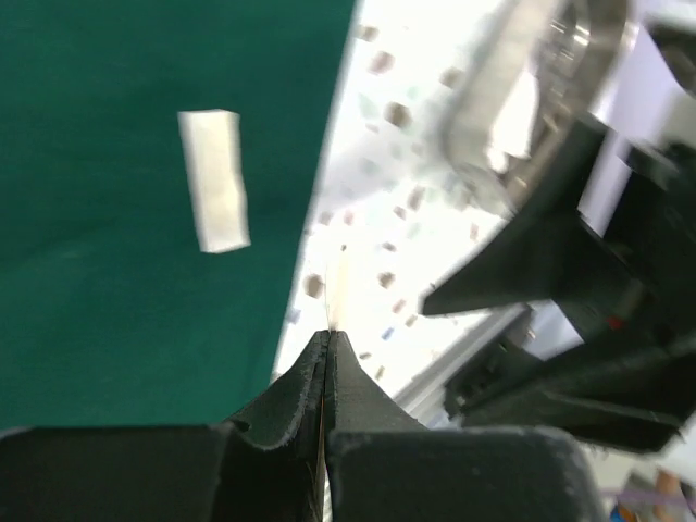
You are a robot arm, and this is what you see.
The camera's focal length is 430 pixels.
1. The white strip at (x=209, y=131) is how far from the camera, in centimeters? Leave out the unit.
19.7
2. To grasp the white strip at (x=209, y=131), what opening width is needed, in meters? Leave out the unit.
0.026
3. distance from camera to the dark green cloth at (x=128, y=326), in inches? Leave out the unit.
8.1
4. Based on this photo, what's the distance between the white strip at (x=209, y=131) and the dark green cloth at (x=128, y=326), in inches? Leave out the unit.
4.0
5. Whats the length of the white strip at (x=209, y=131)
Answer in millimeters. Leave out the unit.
70
